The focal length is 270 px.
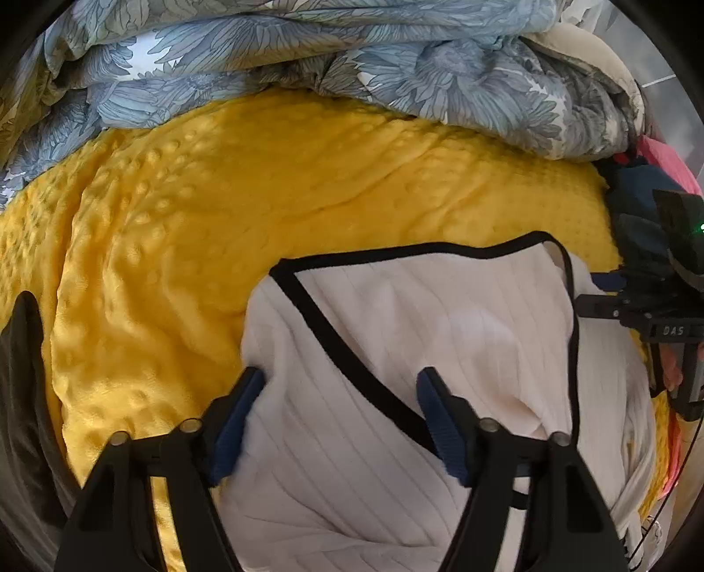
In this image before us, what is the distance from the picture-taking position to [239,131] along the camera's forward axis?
16.8cm

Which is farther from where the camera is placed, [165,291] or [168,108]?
[168,108]

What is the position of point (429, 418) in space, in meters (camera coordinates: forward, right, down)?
(0.094, 0.034, 0.045)

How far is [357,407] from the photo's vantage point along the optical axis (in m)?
0.11

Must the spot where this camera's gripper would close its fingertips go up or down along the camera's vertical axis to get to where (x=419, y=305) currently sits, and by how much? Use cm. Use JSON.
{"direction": "up", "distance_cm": 3.3}

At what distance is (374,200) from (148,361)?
156mm

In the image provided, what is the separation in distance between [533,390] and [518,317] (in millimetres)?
46

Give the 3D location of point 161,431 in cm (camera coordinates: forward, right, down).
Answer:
(9.1, -8.1, 5.8)

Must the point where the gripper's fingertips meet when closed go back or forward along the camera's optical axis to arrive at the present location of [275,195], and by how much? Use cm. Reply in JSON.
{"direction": "forward", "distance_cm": 2.3}

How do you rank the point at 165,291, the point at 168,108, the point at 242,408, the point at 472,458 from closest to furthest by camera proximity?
1. the point at 472,458
2. the point at 242,408
3. the point at 165,291
4. the point at 168,108

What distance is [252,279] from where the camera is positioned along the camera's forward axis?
131mm

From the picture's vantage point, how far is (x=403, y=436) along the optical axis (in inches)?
4.03

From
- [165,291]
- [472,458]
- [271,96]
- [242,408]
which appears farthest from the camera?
[271,96]

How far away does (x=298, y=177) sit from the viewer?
16.0 cm

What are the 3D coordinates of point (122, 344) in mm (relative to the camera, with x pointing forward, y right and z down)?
(96, -104, 20)

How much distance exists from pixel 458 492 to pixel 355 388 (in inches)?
2.86

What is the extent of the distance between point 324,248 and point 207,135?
0.458ft

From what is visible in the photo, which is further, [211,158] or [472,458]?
[211,158]

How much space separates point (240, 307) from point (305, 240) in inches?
2.02

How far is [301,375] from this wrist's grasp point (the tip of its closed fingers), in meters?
0.03

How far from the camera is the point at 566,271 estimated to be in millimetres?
153

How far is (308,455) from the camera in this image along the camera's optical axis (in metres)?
0.10

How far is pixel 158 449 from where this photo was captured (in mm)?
65

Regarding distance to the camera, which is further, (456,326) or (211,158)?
(211,158)

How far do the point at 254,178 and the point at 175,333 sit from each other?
0.11 metres

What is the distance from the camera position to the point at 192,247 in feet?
0.42

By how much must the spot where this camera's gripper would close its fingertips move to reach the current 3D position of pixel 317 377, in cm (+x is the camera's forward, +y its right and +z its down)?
(-2.0, -1.0, -0.3)
